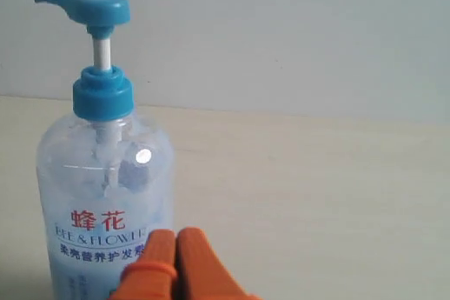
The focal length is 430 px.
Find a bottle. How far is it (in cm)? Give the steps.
Pixel: (105, 161)
Edges: (36, 164), (173, 162)
Apparent size = sqrt((173 - 36)^2 + (164 - 162)^2) = 137 px
Real size: about 8.5 cm
Distance = focal length * real size / apparent size = 430 * 8.5 / 137 = 26.7 cm
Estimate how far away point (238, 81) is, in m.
0.680
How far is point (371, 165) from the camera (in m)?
0.572
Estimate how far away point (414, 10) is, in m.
0.587
